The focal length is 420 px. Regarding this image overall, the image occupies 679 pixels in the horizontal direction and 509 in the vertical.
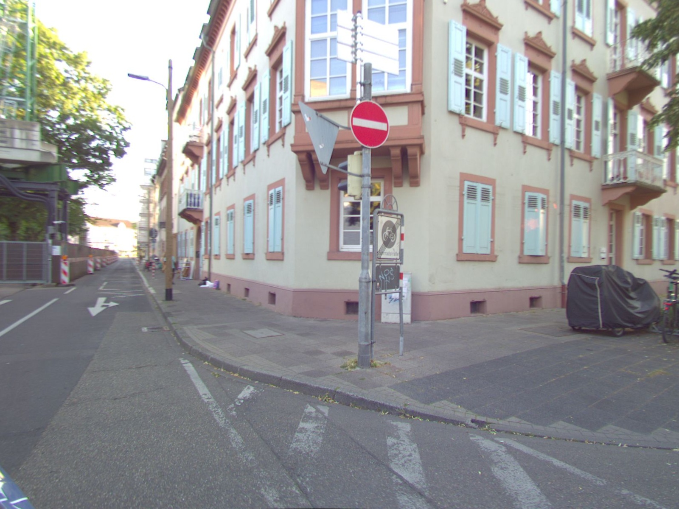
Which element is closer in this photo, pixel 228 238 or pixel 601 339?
pixel 601 339

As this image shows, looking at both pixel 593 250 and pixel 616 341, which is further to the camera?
pixel 593 250

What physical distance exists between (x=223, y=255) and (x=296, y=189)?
317 inches

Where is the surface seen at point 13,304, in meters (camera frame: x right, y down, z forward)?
(-9.99, 1.49, 12.53)

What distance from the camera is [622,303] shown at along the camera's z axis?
7.67 meters

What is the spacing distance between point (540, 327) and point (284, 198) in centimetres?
622

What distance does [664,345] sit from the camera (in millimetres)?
7299

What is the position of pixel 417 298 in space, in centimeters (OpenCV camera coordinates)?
(163, 90, 897)

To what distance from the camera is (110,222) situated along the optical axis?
45.5 metres

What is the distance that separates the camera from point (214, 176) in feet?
61.1

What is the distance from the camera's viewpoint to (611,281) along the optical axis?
7.84 meters

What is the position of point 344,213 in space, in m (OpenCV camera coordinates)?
(0.10, -0.89, 9.63)

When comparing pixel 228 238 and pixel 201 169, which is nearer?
pixel 228 238

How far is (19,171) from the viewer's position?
24202 mm

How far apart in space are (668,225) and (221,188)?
60.0 ft

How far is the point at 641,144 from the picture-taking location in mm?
15611

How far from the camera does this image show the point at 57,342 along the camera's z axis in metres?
7.08

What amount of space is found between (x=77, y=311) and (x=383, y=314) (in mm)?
8446

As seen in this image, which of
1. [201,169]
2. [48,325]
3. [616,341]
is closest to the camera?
[616,341]

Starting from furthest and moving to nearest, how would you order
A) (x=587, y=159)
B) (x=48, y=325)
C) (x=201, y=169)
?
(x=201, y=169), (x=587, y=159), (x=48, y=325)

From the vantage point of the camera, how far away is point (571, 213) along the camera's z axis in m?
12.6

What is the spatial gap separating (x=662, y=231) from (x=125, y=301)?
2001 centimetres

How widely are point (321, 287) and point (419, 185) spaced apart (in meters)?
3.04
